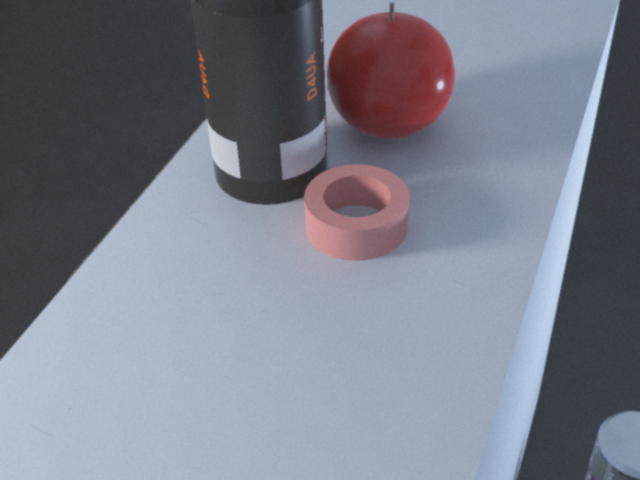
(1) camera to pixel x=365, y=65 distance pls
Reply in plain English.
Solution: Somewhere near 17.7 in.
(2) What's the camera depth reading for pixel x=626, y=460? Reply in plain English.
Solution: I'd estimate 27.4 in.
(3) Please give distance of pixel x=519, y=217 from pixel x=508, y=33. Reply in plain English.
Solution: I get 7.3 in.
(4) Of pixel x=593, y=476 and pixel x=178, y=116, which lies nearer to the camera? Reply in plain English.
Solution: Pixel x=593, y=476 is closer to the camera.
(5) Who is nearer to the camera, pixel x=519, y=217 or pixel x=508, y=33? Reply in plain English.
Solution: Pixel x=519, y=217.
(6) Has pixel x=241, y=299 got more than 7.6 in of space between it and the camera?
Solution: yes
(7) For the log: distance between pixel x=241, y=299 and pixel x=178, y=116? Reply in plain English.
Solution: About 37.1 in apart.
